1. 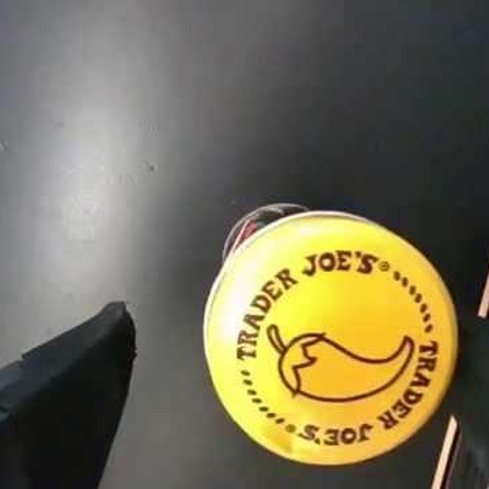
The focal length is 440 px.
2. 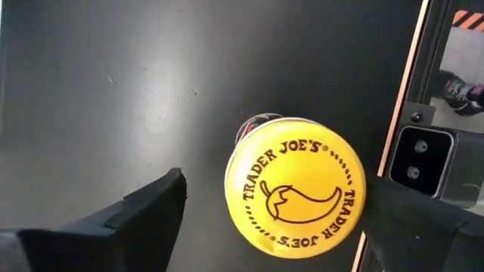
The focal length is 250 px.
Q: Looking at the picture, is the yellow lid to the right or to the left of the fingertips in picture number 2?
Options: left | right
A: right
